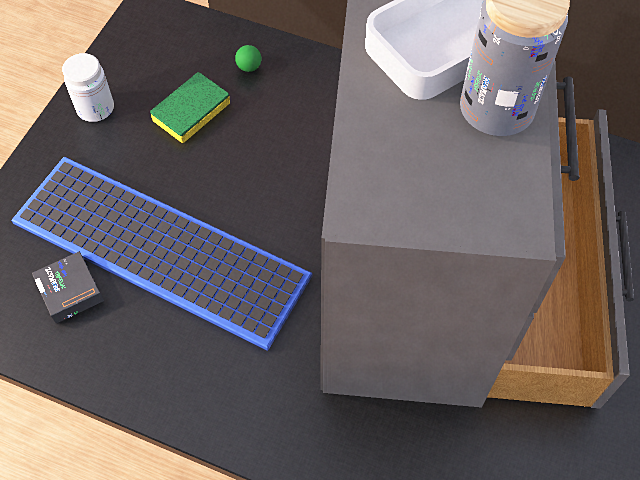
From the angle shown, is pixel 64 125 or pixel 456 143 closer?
pixel 456 143

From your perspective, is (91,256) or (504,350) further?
(91,256)

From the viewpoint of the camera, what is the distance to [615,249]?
110.1cm

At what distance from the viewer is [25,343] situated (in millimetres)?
1177

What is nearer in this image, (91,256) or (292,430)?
(292,430)

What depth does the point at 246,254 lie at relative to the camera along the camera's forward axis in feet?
4.028

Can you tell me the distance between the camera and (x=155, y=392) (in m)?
1.142

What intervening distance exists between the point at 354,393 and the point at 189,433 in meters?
0.222

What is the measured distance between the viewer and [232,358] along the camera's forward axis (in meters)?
1.167

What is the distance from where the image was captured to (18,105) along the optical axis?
2392 mm

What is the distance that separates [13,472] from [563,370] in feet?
4.374

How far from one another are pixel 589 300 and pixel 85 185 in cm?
74.6

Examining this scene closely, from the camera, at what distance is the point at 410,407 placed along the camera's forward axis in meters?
1.133

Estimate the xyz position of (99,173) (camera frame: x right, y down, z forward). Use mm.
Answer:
(-336, -101, 1302)

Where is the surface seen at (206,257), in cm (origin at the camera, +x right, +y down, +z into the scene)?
(-16.3, 2.5, 122.5)

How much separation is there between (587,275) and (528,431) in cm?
22.7

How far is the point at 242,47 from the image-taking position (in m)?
1.393
